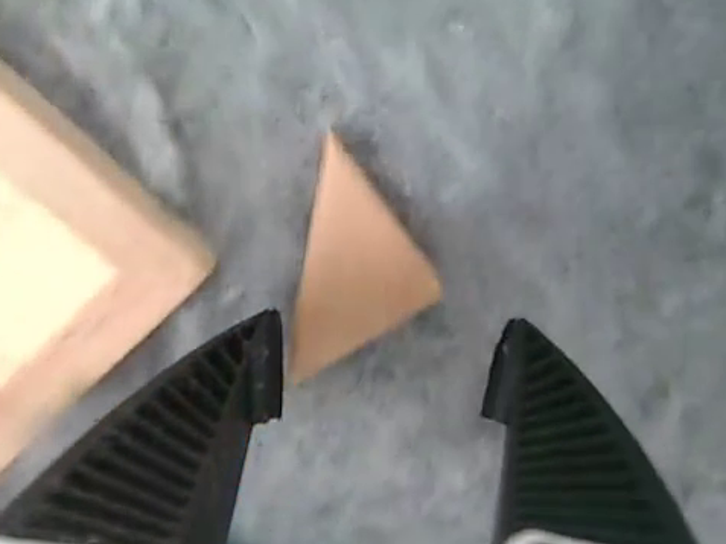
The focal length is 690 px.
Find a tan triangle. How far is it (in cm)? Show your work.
Position in the image: (367, 279)
Edges: (304, 256), (439, 280)
Size in the image = √((439 - 304)² + (280 - 256)²) = 137 px
Actual size ≈ 2.4 cm
Distance = focal length × actual size / size in the image = 690 × 2.4 / 137 = 12.1 cm
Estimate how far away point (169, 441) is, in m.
0.09
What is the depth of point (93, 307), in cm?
12.2
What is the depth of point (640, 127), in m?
0.12
